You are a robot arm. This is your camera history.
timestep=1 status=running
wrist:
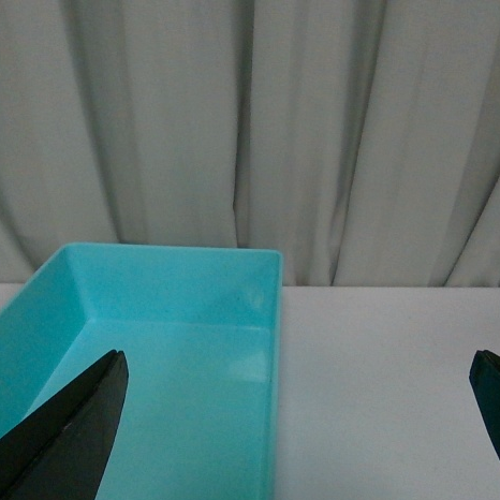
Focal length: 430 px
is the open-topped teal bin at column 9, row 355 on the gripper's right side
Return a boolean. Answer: False
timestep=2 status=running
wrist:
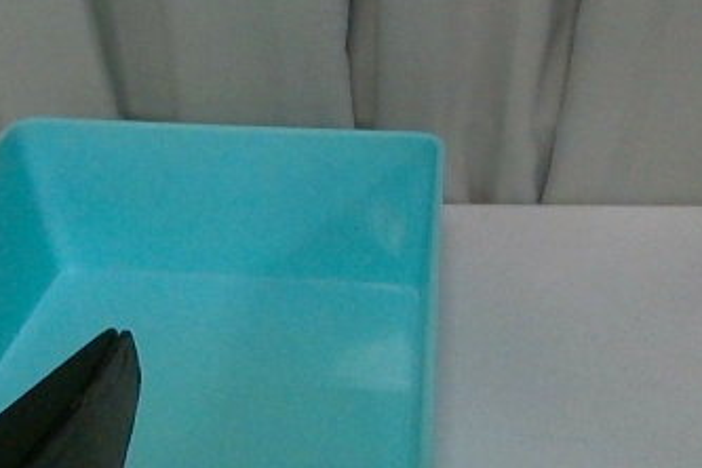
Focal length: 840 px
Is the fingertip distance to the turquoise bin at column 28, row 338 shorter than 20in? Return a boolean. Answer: True
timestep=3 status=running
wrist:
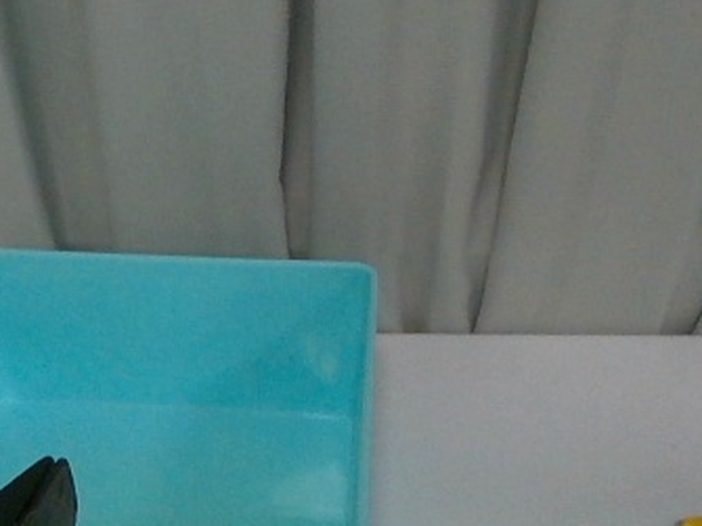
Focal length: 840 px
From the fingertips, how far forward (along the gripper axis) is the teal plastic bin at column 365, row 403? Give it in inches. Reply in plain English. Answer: 8.3in more.
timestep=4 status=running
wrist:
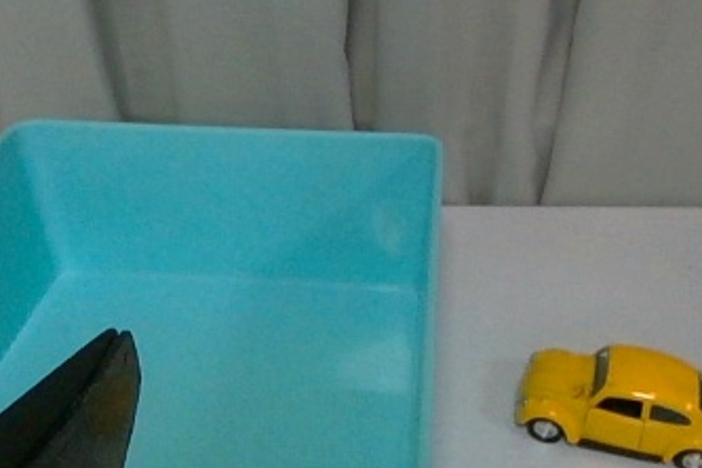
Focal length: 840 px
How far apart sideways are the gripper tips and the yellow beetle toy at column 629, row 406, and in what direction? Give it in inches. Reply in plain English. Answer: Roughly 4.0in right for the yellow beetle toy at column 629, row 406.
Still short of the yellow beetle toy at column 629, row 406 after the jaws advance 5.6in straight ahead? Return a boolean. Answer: True
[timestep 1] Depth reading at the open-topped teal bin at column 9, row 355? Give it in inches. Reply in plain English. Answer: The camera is 14.6in from the open-topped teal bin at column 9, row 355.
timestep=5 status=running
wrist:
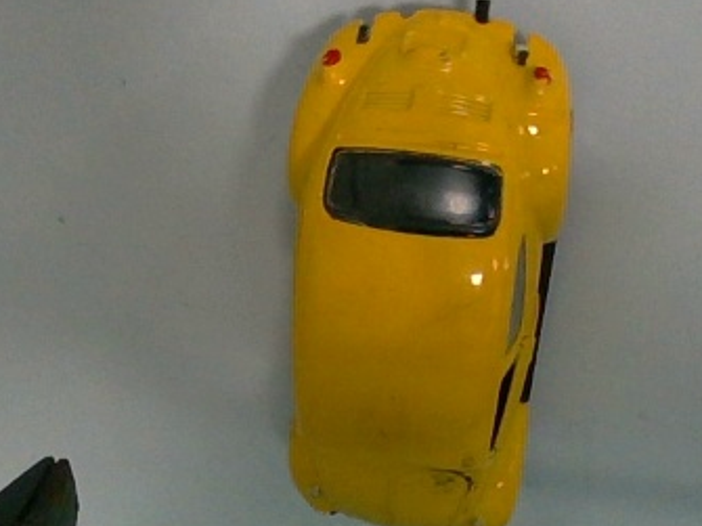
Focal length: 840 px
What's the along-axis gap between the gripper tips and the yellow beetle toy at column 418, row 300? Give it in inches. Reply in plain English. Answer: The yellow beetle toy at column 418, row 300: 1.1in.
